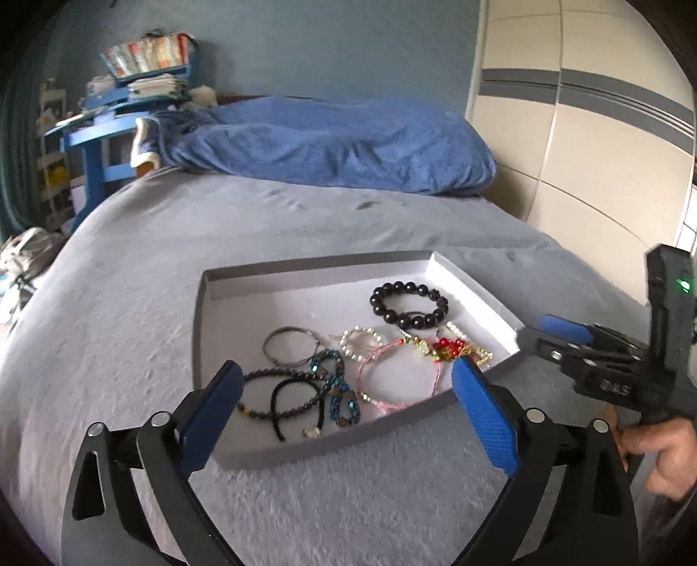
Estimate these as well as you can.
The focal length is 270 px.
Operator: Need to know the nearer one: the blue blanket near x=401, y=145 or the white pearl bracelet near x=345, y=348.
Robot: white pearl bracelet
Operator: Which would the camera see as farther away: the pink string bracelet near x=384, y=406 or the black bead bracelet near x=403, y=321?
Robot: black bead bracelet
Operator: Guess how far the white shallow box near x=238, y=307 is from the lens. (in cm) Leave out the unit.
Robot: 25.6
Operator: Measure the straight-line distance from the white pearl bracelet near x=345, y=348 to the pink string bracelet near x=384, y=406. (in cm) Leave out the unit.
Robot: 6.5
